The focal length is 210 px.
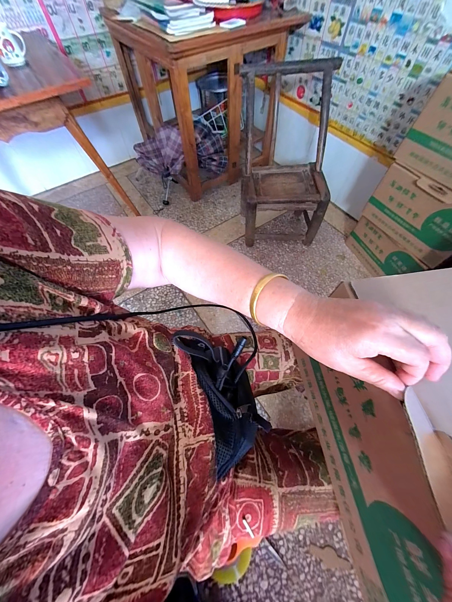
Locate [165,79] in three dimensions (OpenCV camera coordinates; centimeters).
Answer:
(-39.5, -145.2, 139.9)

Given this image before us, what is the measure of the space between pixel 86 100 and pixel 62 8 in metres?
0.330

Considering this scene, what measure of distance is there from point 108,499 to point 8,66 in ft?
4.607

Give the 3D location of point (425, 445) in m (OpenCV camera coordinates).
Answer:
(0.159, 0.115, 0.171)

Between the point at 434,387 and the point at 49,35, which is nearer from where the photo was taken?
the point at 434,387

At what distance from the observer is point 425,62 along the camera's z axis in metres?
0.758

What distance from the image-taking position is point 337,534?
26.42 inches

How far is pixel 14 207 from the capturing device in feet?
0.561

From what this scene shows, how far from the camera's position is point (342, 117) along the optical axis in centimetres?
105.8

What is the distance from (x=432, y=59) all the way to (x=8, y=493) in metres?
1.414

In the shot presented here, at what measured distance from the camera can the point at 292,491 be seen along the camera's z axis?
342 mm

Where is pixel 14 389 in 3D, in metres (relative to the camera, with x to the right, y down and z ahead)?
(-0.144, 0.060, 0.145)

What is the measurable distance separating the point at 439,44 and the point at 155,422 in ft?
4.429

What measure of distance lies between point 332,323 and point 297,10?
1.506m

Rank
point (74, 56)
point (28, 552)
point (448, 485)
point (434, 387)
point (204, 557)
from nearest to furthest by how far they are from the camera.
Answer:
point (28, 552) → point (448, 485) → point (434, 387) → point (204, 557) → point (74, 56)

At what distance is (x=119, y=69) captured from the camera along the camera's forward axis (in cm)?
126.5

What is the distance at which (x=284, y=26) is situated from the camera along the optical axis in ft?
3.073

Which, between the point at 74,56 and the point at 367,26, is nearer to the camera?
the point at 367,26

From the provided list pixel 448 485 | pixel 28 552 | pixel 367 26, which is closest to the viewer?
pixel 28 552

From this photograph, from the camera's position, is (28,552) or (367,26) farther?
(367,26)

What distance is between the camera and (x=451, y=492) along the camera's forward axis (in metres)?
0.158

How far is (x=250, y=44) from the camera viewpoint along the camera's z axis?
3.066ft

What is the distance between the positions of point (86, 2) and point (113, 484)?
192.1cm
